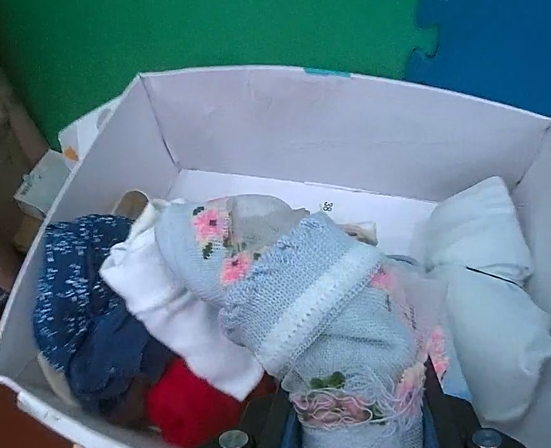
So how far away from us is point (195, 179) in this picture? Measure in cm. 35.6
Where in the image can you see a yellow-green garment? Not visible
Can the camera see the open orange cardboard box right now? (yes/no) No
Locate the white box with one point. (353, 116)
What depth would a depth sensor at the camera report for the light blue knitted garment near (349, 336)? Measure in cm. 8.5
